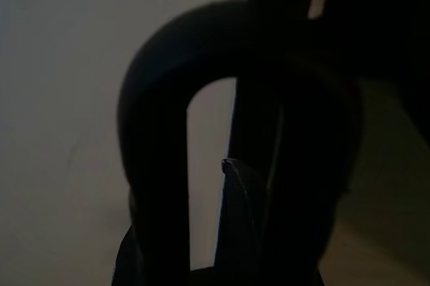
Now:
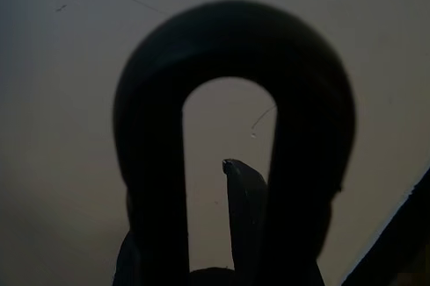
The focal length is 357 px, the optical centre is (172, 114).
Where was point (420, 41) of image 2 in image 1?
hidden
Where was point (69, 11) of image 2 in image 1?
out of view
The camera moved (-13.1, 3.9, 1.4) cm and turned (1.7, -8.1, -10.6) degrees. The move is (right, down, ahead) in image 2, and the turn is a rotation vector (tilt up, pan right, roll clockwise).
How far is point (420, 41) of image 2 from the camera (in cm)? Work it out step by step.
Match in image 1: hidden, so can't triangulate
Depth by eye ≈ 24.5 cm
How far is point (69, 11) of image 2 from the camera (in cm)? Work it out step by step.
Match in image 1: out of view, so can't triangulate
Depth by eye ≈ 29.8 cm
